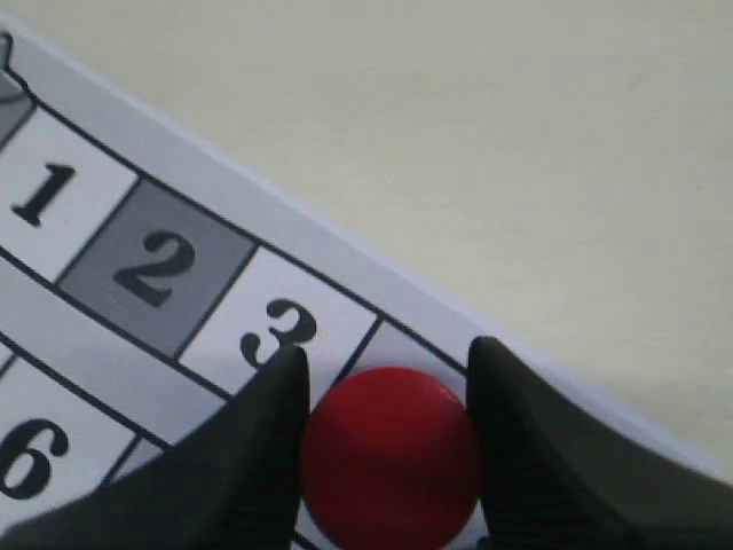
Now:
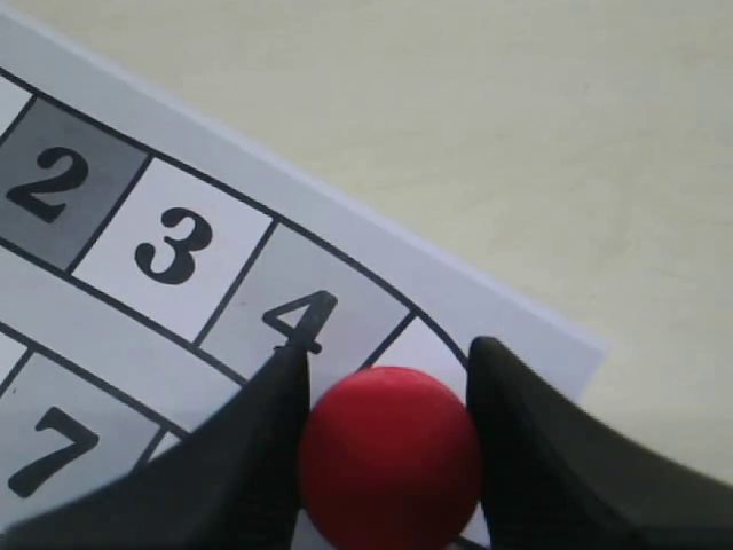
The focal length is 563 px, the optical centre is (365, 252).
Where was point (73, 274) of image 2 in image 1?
[180, 361]
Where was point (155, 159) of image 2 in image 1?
[260, 249]
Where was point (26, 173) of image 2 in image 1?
[132, 255]
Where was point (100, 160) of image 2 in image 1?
[204, 246]
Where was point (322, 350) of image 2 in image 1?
hidden
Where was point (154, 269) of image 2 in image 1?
[257, 361]
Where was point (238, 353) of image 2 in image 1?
hidden
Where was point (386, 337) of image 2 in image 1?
hidden
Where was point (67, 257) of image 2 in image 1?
[174, 343]
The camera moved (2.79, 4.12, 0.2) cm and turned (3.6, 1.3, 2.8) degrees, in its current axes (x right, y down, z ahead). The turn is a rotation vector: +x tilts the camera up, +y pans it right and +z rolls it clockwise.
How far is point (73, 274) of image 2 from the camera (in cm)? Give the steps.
Match in image 1: (180, 361)
Lens distortion: small
Without the rotation = (180, 361) rotated by (-3.6, -1.3, -2.8) degrees = (169, 409)
Shift in y = 409 - 274 = 135 px
Pixels from centre = 409 - 252 = 157 px
Depth = (focal length · move down - pixels from centre · move ahead) / shift = (563 · 4.12 - 157 · 0.2) / 135 = (2319.56 - 31.4) / 135 = 2288.16 / 135 = 16.9 cm
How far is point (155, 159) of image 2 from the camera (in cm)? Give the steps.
Match in image 1: (260, 249)
Lens distortion: small
Without the rotation = (260, 249) rotated by (-3.6, -1.3, -2.8) degrees = (247, 290)
Shift in y = 290 - 159 = 131 px
Pixels from centre = 290 - 252 = 38 px
Depth = (focal length · move down - pixels from centre · move ahead) / shift = (563 · 4.12 - 38 · 0.2) / 131 = (2319.56 - 7.6) / 131 = 2311.96 / 131 = 17.6 cm
